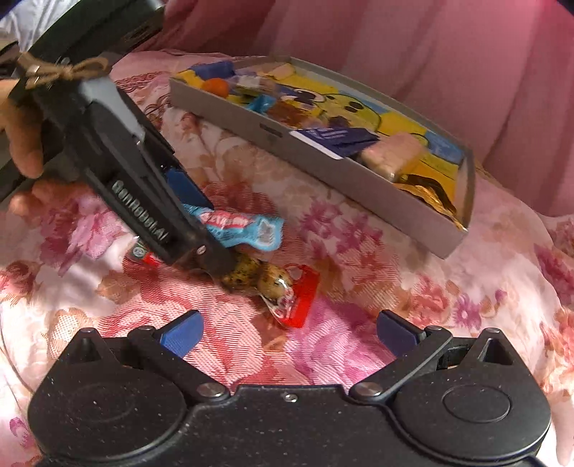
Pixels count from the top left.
camera proximity point x=223, y=166 vs the tray near x=323, y=169	the tray near x=323, y=169
Euclidean distance point x=223, y=166 to the tray near x=323, y=169	4 inches
point x=305, y=206 or point x=284, y=95 farther away	point x=284, y=95
nearest pick (point x=387, y=40, point x=370, y=209)	point x=370, y=209
point x=381, y=47 depth estimate	18 inches
point x=463, y=297 z-depth	8 inches
